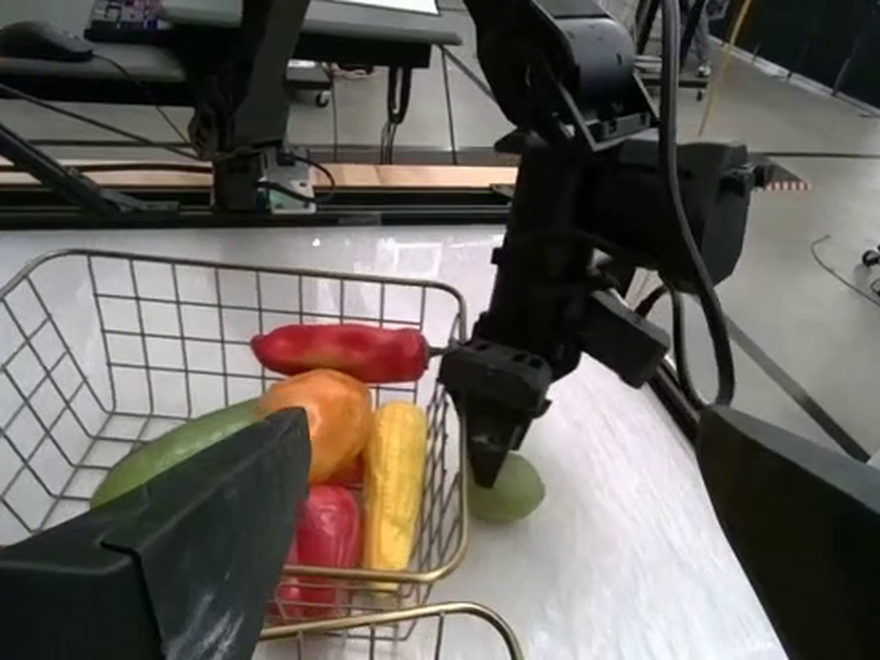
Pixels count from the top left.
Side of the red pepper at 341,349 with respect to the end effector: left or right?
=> left
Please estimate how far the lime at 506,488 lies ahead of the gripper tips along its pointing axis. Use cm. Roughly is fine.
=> 25
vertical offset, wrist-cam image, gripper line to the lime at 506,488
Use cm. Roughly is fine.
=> down: 18
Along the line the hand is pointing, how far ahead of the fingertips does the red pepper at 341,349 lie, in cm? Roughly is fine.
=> 24
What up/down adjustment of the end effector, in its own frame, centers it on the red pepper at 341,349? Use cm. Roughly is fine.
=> down: 8
